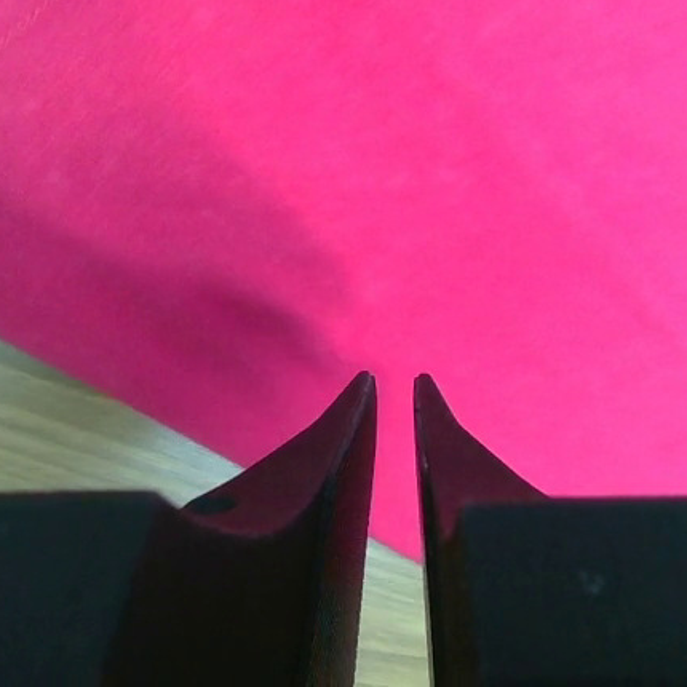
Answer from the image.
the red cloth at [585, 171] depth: 19.9 cm
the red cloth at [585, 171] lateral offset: 6.0 cm to the right
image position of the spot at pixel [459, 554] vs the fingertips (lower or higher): lower
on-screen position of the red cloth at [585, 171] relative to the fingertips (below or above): above
